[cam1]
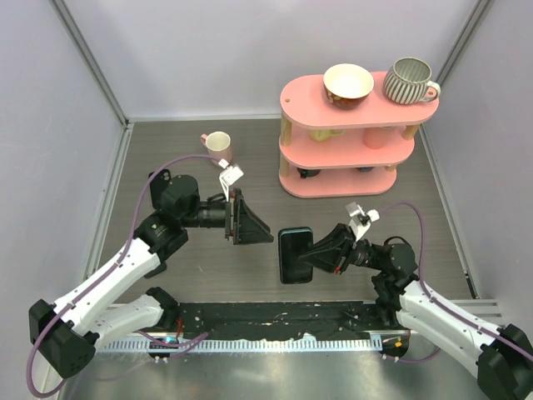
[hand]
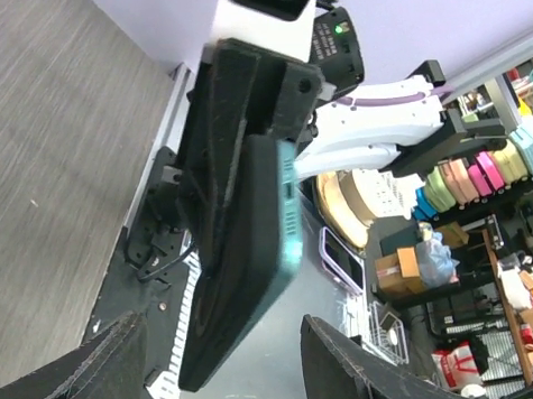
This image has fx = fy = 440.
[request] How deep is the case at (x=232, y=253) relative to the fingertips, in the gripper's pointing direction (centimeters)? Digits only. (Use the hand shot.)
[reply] 3.8
